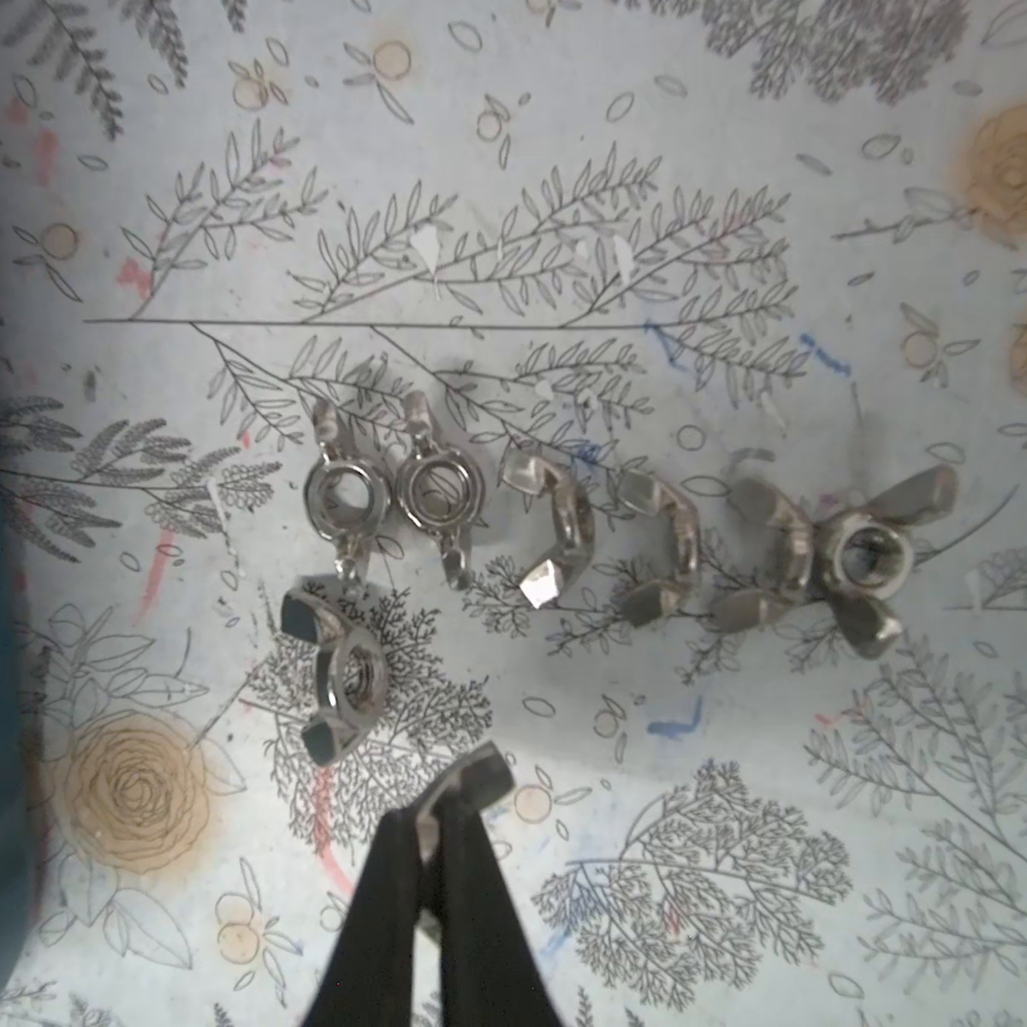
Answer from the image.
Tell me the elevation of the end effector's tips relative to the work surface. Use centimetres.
5 cm.
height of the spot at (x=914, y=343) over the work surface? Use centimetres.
0 cm.
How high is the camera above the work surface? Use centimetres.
14 cm.
